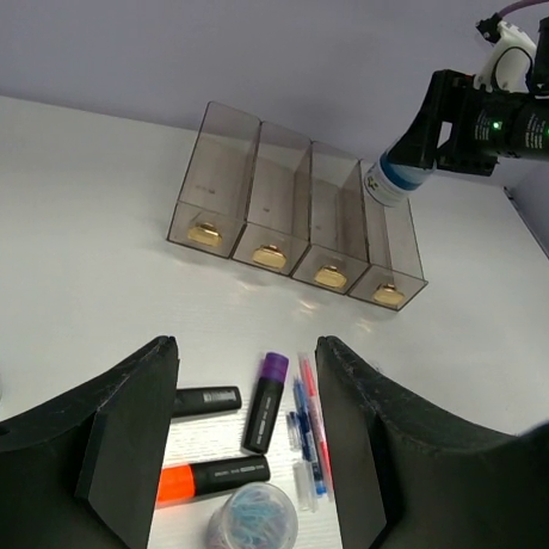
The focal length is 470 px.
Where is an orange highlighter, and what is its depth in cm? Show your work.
Position in the image: (182, 482)
Endpoints: (209, 462), (214, 491)
Span in the image = √((214 − 209)² + (491 − 462)²) = 29 px
Actual span ≈ 2.4 cm
Depth = focal length × actual span / span in the image = 470 × 2.4 / 29 = 38.9 cm
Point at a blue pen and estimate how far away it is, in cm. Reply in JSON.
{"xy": [309, 442], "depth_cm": 46.3}
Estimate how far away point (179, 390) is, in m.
0.43
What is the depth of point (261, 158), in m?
0.71
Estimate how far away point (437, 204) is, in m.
0.82
